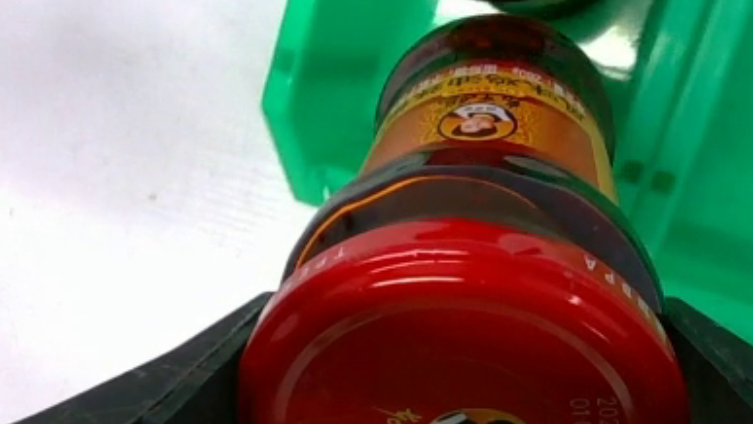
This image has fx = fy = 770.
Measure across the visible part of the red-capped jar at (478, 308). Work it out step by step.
True size ≈ 6.4 cm
Endpoints: (242, 373), (649, 262)
Apparent size = √((649 − 242)² + (373 − 262)²) = 422 px
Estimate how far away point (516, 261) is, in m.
0.10
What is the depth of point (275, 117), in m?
0.24
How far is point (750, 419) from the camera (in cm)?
9.0
